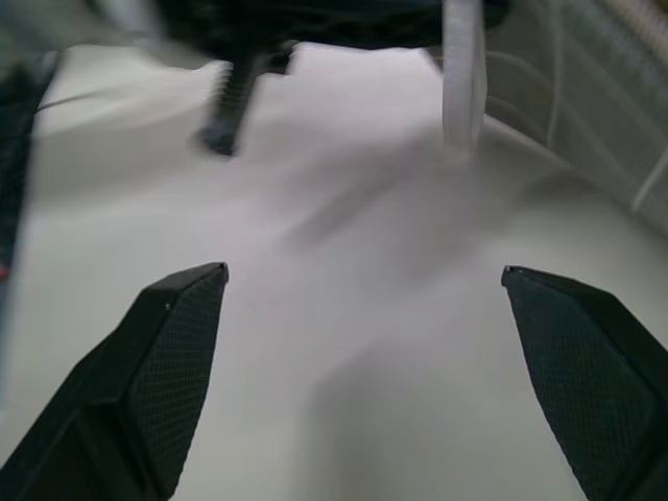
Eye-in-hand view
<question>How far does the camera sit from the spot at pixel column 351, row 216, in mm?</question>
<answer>approx. 163 mm</answer>
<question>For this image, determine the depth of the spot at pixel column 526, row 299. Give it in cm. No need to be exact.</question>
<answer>approx. 9 cm</answer>
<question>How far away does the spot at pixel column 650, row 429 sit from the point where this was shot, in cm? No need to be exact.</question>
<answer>approx. 6 cm</answer>
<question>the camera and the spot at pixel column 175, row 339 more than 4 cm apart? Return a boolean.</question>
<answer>true</answer>
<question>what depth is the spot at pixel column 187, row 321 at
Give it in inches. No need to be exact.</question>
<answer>approx. 3 in</answer>
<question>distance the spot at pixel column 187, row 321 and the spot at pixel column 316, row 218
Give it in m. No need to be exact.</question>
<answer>approx. 0.09 m</answer>
